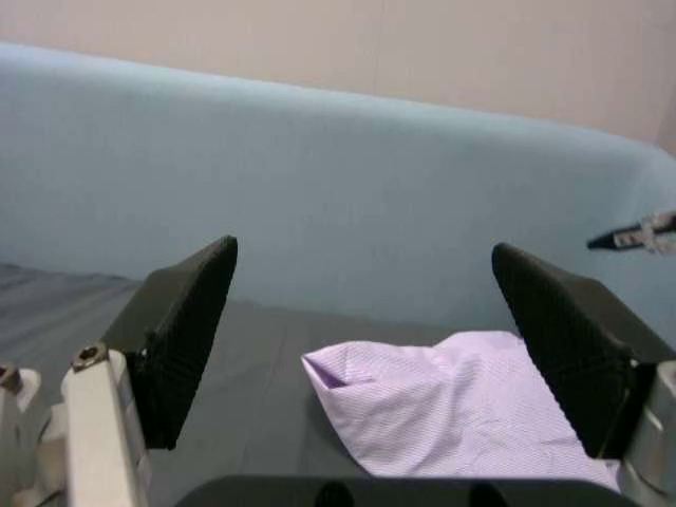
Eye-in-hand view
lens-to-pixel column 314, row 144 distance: 0.72 meters.
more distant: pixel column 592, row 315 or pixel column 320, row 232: Pixel column 320, row 232.
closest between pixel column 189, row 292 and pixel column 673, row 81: Pixel column 189, row 292.
